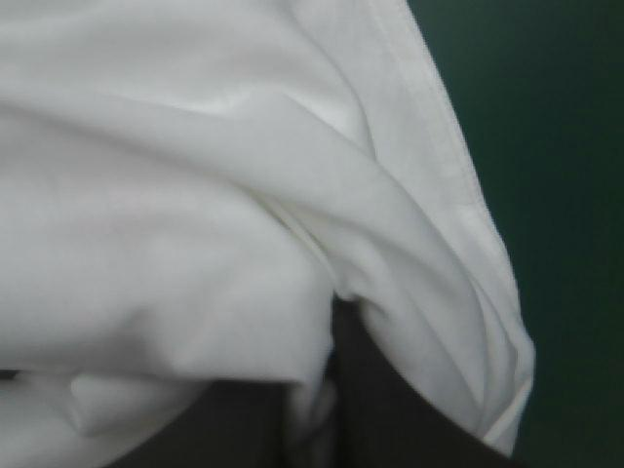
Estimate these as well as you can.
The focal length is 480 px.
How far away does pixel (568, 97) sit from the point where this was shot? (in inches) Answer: 6.9 inches
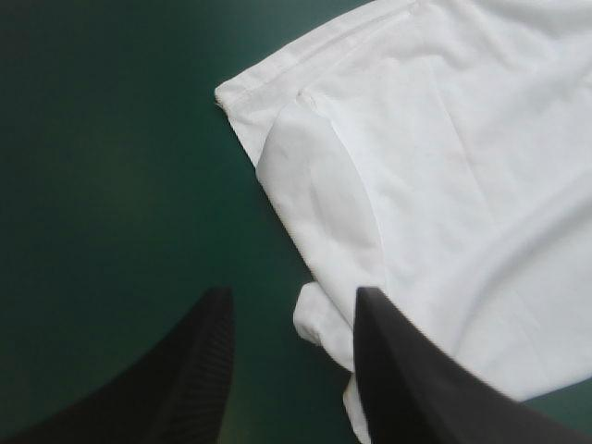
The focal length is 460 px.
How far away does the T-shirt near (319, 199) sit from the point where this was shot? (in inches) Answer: 13.0 inches
